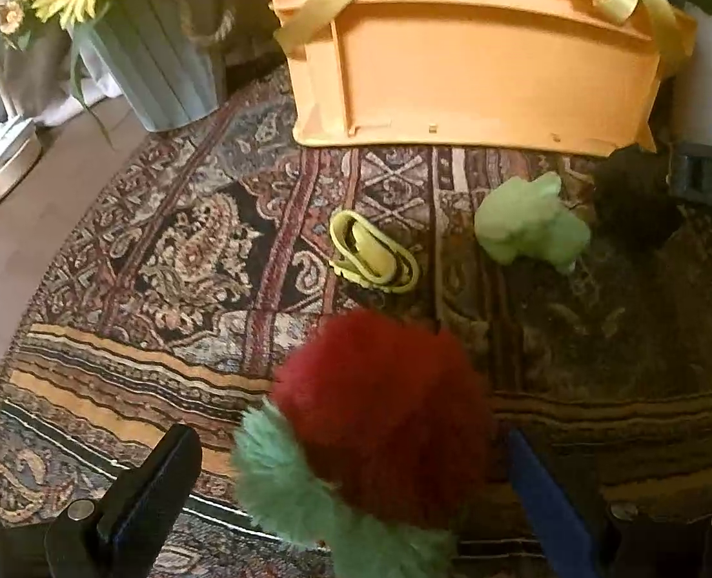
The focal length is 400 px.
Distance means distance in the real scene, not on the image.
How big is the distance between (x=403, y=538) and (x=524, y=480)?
0.04 meters

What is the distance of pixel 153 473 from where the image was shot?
78 mm

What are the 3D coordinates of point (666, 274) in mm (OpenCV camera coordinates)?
(193, -13, 192)

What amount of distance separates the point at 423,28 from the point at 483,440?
0.23 metres

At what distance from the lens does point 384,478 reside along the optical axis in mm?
93

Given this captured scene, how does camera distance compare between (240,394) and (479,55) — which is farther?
(479,55)

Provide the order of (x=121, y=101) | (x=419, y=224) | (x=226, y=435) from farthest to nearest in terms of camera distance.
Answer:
(x=121, y=101), (x=419, y=224), (x=226, y=435)

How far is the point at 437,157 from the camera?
10.42 inches

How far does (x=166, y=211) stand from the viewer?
259mm

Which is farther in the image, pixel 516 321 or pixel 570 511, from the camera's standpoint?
pixel 516 321

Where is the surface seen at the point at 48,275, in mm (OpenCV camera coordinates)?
(-234, -16, 236)

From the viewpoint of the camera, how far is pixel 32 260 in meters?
0.25

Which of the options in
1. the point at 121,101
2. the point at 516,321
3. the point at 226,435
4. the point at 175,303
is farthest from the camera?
the point at 121,101

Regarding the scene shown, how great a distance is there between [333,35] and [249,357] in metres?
0.19

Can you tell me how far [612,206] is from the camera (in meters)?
0.19

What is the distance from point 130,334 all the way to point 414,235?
0.557 ft

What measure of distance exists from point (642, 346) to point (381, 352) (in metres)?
0.15

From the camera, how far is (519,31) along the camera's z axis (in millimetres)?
197

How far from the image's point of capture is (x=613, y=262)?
199 millimetres

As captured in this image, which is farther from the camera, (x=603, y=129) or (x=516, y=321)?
(x=603, y=129)

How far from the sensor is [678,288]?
18.4 centimetres

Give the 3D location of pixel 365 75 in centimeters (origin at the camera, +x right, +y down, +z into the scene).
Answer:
(0.6, -14.3, 23.8)

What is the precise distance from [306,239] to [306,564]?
16.8 cm
